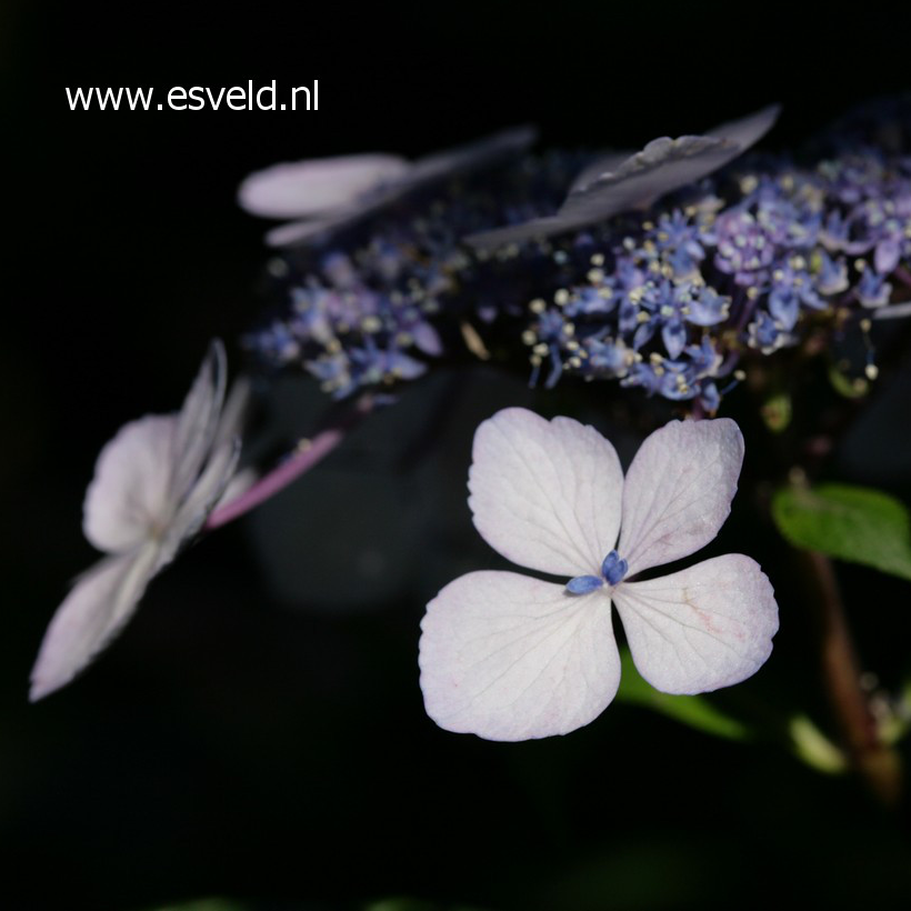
Query: How wide should I open the fingers to get around the thick brown stem @ [849, 686] in metres? Answer in a sentence.
Result: I'd say 0.005 metres.
Query: Where along the depth axis is the white sterile floret @ [598, 563], counting from the camera in metres? Tell me briefly.
Result: Somewhere near 0.190 metres.
Query: Compare the thick brown stem @ [849, 686] with the lacecap hydrangea cluster @ [697, 240]: which one is closer to the camera? Answer in a sentence.
Result: The lacecap hydrangea cluster is nearer.
Query: Tell me how wide the white sterile floret @ [598, 563] is. (Unit: metres) Tell me briefly.
Result: About 0.035 metres.
